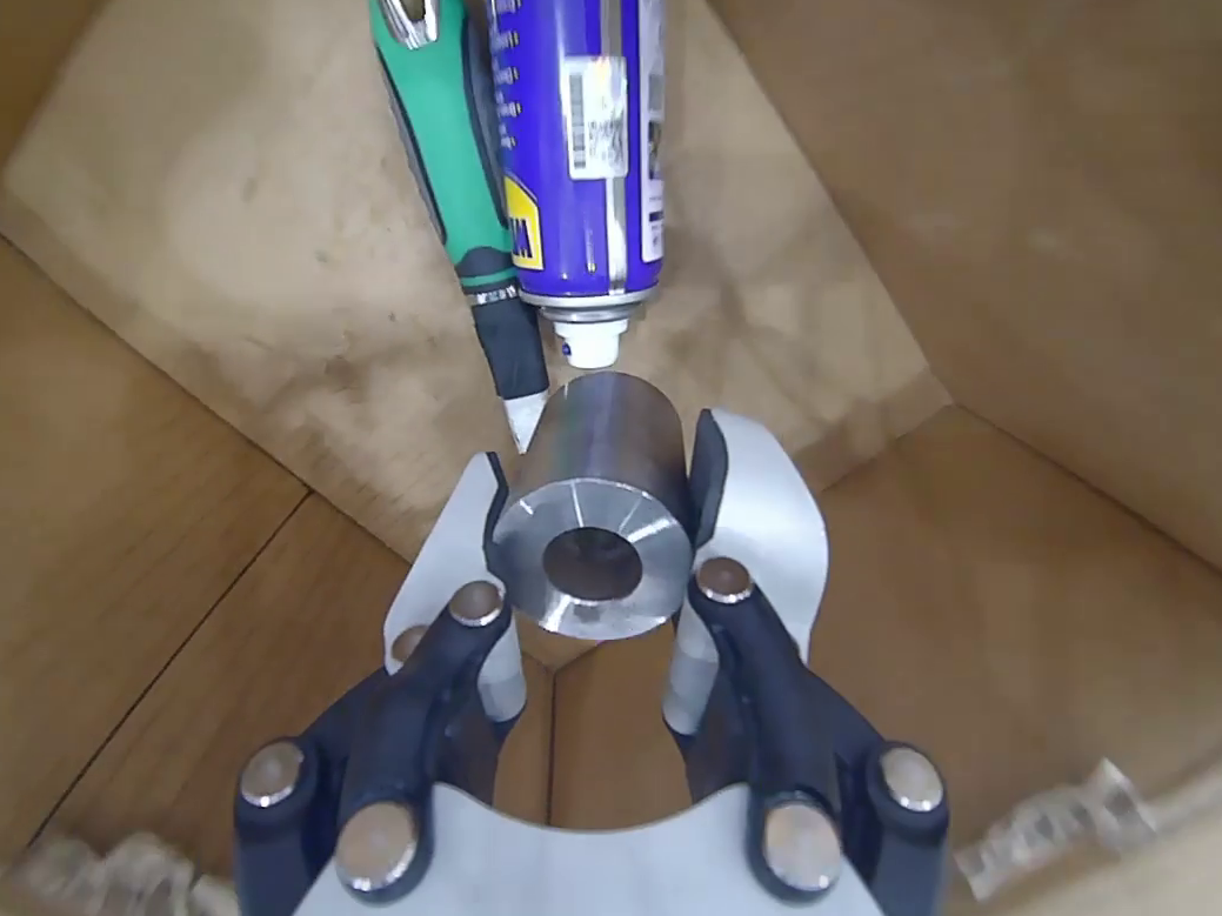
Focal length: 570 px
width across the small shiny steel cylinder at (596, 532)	3 centimetres
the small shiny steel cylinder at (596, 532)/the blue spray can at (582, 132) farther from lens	the blue spray can
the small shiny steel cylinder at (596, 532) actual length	6 centimetres
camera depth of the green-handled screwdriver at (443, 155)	16 centimetres
